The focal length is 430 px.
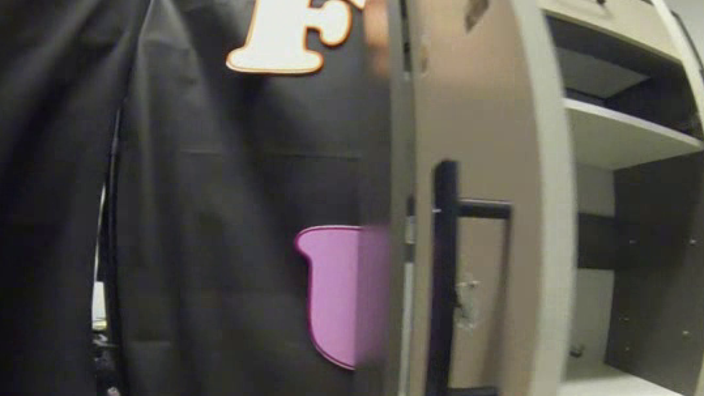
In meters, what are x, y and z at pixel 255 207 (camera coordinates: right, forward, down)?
(-0.168, 0.722, 0.014)

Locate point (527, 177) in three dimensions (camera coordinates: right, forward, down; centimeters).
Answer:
(7.5, 17.0, -1.4)

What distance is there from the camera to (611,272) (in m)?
0.69

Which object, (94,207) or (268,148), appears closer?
(94,207)

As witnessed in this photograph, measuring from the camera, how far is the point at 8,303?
0.42 m

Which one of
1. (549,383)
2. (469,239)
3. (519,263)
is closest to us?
(549,383)

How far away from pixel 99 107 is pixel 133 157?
124 mm

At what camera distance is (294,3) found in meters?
0.77

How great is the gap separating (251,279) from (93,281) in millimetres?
278

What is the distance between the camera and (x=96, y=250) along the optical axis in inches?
23.56

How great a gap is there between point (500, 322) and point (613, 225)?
68.4 centimetres

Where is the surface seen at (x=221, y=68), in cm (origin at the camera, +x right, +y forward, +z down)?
(-24.0, 75.2, -29.7)

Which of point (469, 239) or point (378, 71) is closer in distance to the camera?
point (469, 239)

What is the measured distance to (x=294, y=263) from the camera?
0.71 meters

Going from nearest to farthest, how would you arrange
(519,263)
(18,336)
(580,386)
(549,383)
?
(549,383)
(519,263)
(18,336)
(580,386)

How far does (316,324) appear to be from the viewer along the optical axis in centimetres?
69.9

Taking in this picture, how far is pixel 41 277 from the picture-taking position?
49.0 cm

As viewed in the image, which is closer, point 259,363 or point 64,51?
point 64,51

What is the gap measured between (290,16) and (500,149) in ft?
2.33

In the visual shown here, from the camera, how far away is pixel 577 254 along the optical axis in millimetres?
688

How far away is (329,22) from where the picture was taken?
770 mm

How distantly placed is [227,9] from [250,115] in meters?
0.29

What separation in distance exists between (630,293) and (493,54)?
0.67 meters
